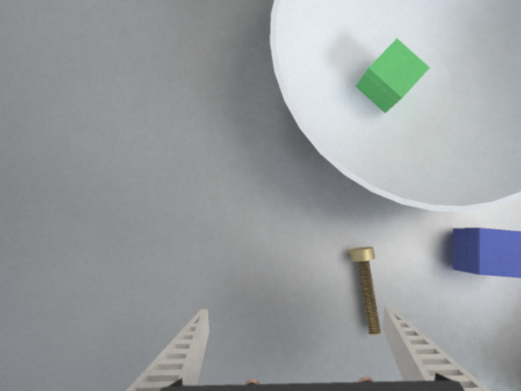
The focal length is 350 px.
- how should u move the fingers to reach the block seen at (x=488, y=251) (side, height, depth)
- Right 11.8 cm; up 0.8 cm; forward 4.7 cm.
- For alignment with the bowl seen at (x=467, y=92), what lateral step should the arm take?
- Right 12.8 cm.
- sideways + vertical offset from gripper axis to the cube seen at (x=392, y=76)
- Right 6.4 cm; up 11.0 cm.
- After a 7 cm push forward along its pointing axis, is the end effector still shy of the bowl seen at (x=467, y=92)? Yes or no?
- Yes.
- How far is the bolt seen at (x=367, y=286) from the end of the gripper fingers?
- ~7.2 cm.
- Along the approach axis only, how far from the fingertips to the cube seen at (x=392, y=76)?
- ~8.6 cm.
